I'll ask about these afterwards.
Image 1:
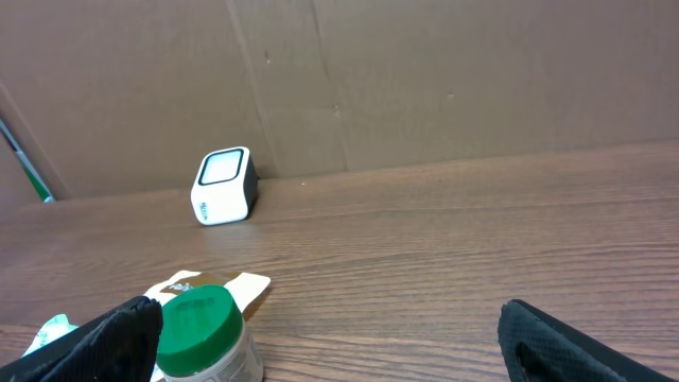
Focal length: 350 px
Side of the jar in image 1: left.
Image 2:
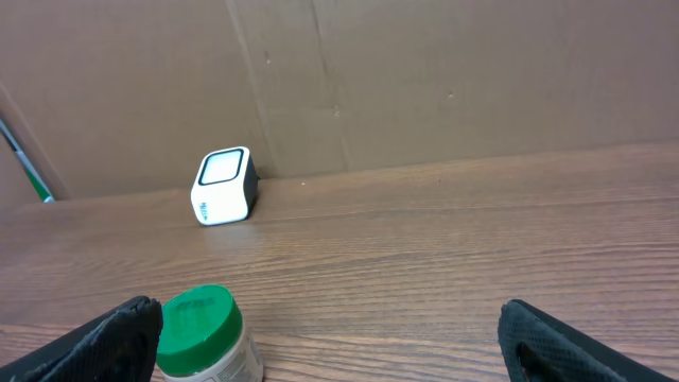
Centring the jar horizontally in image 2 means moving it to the right.
